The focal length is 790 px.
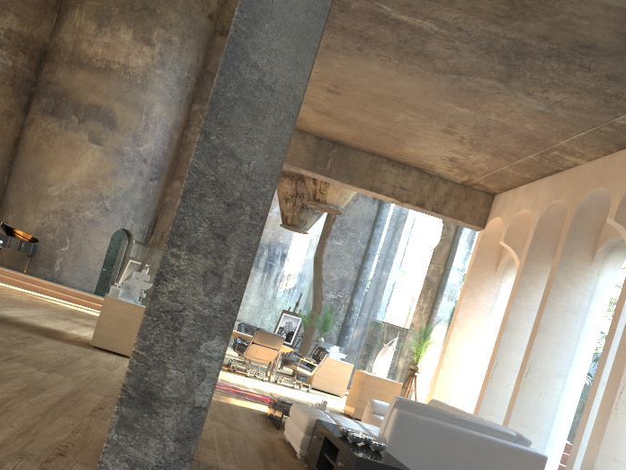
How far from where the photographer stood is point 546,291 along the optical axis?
9.37m

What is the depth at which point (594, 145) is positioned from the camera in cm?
892

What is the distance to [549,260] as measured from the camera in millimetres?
10347

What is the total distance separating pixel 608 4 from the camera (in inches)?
189

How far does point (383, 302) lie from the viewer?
96.4ft

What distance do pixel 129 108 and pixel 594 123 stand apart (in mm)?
18993

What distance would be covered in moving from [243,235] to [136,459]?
4.05 feet

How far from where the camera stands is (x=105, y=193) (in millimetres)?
24710

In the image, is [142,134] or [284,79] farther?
[142,134]

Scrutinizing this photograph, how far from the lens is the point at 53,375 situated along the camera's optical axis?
6639 millimetres

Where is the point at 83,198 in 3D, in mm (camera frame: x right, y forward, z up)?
(-7122, 24459, 1128)

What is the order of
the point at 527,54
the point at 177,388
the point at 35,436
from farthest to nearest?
the point at 527,54
the point at 35,436
the point at 177,388

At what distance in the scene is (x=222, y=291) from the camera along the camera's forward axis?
3911 mm

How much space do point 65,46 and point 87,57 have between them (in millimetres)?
1004

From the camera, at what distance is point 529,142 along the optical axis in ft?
31.0

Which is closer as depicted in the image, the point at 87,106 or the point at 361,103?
the point at 361,103

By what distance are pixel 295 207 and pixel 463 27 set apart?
14.0 m

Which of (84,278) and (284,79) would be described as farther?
(84,278)

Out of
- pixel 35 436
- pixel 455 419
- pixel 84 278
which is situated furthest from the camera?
pixel 84 278

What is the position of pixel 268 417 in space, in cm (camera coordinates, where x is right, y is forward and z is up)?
(-49, 854, -200)

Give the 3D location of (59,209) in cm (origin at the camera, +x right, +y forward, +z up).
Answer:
(-783, 2432, 80)

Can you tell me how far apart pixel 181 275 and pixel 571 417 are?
105 feet

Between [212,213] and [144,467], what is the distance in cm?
131
